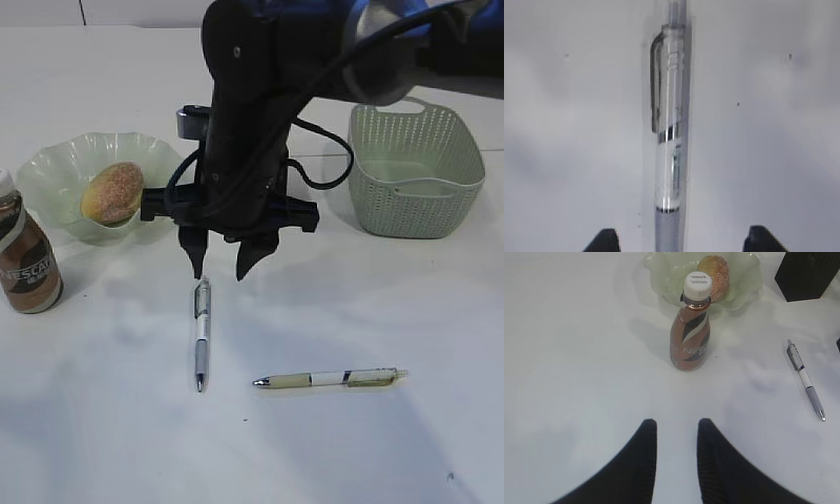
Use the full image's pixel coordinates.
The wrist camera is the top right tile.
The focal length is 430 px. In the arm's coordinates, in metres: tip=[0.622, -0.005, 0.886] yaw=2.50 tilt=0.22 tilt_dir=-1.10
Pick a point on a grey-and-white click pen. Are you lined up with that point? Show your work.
Grey-and-white click pen: pixel (669, 153)
Where the gripper would land: (711, 143)
Offset right in the image ≈ -0.020 m
Offset up in the image ≈ -0.005 m
Image right, in the arm's axes = (cos(yaw), sin(yaw)) = (cos(2.50), sin(2.50)) = (-0.801, 0.598)
Image up, in the arm's axes = (-sin(yaw), cos(yaw)) = (-0.598, -0.801)
Move = offset right * image right + offset up * image up = -0.020 * (-0.801, 0.598) + (-0.005) * (-0.598, -0.801) = (0.019, -0.008) m
Goal = tip + move = (0.622, -0.005) + (0.019, -0.008) = (0.641, -0.013) m
Length of the move = sqrt(0.019^2 + (-0.008)^2) = 0.021 m
Lined up (within 0.02 m)? 0.021 >= 0.02, so no
